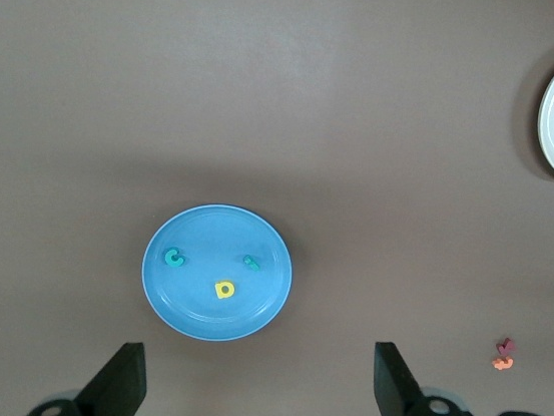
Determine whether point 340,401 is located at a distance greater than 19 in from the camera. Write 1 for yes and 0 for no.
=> 1
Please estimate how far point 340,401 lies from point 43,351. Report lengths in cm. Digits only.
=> 45.2
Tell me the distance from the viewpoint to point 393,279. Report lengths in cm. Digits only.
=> 57.0
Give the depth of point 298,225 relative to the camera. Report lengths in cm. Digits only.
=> 53.8
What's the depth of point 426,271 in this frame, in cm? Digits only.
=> 57.0
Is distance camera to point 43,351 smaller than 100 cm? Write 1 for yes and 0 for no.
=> 1
